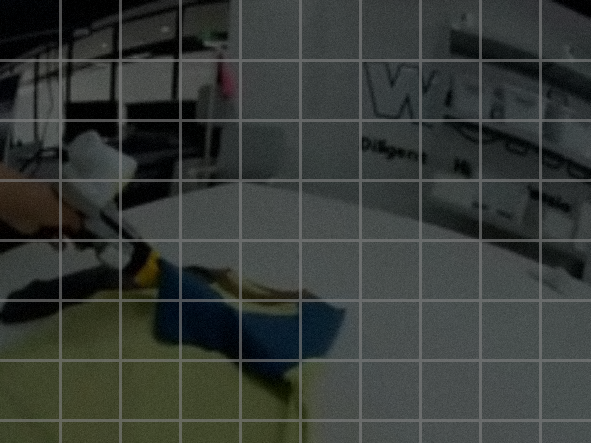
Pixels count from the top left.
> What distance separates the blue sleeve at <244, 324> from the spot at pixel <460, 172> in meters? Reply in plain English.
As the crow flies, the blue sleeve at <244, 324> to the spot at pixel <460, 172> is 2.59 m.
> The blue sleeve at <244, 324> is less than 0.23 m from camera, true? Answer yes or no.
no
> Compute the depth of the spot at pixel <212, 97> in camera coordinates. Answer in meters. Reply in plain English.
The camera sees the spot at pixel <212, 97> at a depth of 2.65 m.
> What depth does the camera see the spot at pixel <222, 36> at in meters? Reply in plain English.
Relative to the camera, the spot at pixel <222, 36> sits at a depth of 3.42 m.
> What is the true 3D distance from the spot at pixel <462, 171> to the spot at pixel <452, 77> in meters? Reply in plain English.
Taking depth into account, the spot at pixel <462, 171> and the spot at pixel <452, 77> are 0.80 m apart.
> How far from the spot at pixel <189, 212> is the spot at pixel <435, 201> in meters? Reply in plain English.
The spot at pixel <435, 201> and the spot at pixel <189, 212> sit about 1.67 m from each other.
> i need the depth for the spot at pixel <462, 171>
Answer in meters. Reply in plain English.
The camera is separated from the spot at pixel <462, 171> by 2.52 m.
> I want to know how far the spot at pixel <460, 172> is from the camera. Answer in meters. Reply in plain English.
Looking through the camera, the spot at pixel <460, 172> is about 2.52 m away.
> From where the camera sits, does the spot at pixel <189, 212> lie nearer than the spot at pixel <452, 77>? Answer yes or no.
yes
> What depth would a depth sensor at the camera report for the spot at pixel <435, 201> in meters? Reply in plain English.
Measured from the camera, the spot at pixel <435, 201> is 2.09 m away.
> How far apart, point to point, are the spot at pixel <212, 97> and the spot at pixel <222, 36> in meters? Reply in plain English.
The real-world distance between the spot at pixel <212, 97> and the spot at pixel <222, 36> is approximately 1.29 m.
